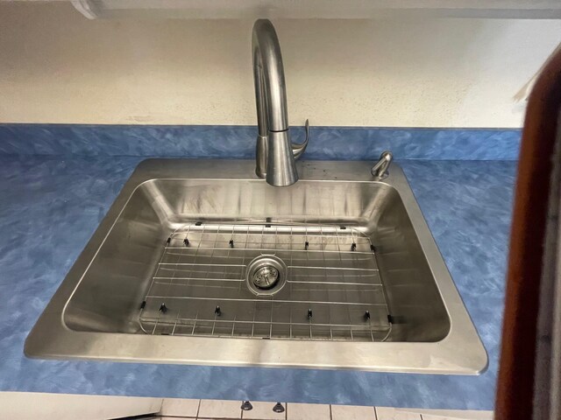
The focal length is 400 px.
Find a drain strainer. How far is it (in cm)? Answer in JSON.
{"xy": [266, 275], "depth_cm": 100.4}
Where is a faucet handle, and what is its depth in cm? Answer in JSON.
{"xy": [303, 145], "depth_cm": 98.2}
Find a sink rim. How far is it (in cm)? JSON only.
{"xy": [269, 352], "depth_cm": 69.4}
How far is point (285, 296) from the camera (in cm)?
95.3
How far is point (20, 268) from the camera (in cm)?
85.6
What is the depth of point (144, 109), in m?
1.08
